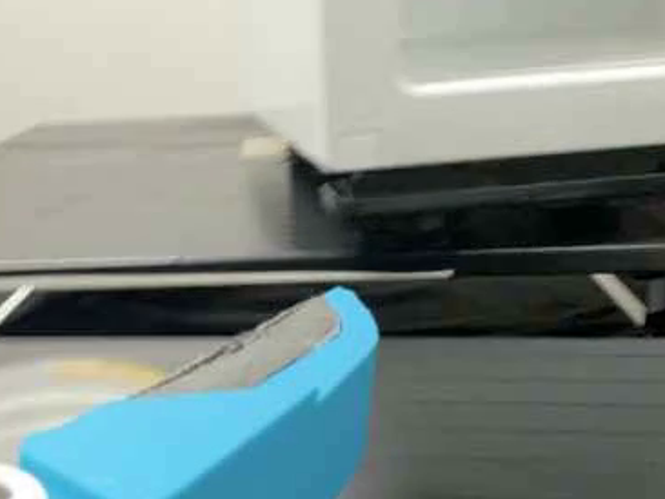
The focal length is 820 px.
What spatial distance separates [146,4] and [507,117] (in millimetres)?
621

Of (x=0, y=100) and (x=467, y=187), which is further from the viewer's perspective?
(x=0, y=100)

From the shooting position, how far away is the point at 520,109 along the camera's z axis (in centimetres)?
39.3

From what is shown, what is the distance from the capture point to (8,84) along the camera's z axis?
0.920 metres

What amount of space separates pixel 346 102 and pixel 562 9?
0.309 m

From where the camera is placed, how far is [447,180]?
404 mm

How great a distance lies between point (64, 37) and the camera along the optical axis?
2.969 ft

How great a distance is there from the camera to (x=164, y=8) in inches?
35.40

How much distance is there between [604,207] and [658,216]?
0.025 meters

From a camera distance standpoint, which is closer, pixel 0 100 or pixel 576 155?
pixel 576 155

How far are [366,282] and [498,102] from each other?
0.106 m

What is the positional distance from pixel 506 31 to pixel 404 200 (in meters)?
0.283

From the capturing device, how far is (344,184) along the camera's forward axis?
0.408 meters

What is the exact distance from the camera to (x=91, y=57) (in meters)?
0.913

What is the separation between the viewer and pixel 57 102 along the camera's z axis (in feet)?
3.047

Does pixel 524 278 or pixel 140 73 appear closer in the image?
pixel 524 278

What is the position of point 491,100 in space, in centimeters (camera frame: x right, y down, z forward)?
(7.3, -6.9, 39.0)

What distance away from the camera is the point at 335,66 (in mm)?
375

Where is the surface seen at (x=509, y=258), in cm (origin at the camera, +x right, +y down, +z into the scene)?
(8.3, 0.4, 40.0)

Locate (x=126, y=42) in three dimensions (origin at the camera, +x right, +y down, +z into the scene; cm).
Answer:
(-23.5, -23.7, 91.0)
